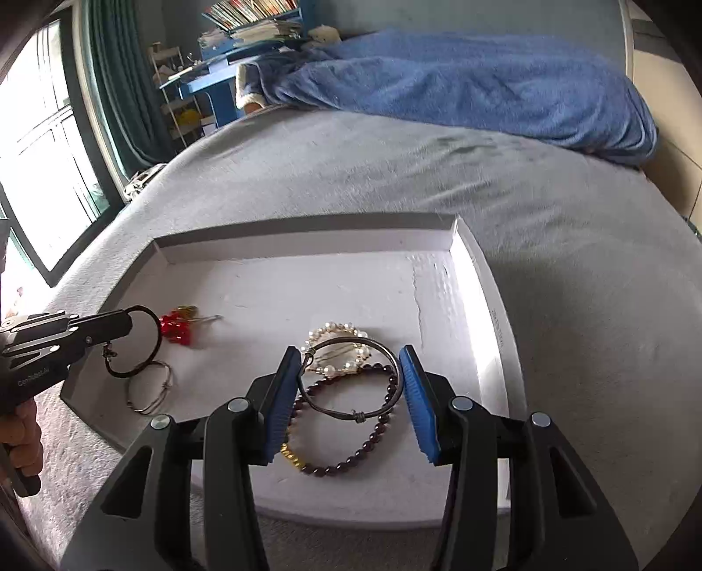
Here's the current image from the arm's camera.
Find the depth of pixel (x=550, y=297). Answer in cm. 17.0 centimeters
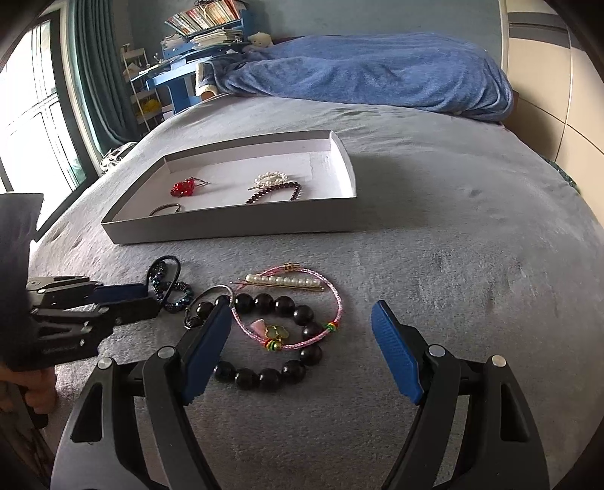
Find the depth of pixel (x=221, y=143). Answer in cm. 33.1 centimeters
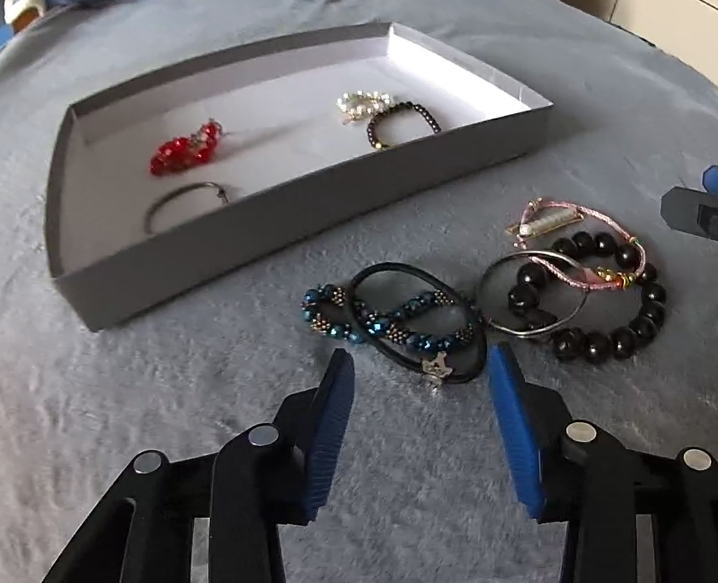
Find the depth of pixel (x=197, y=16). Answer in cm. 46.4 centimeters
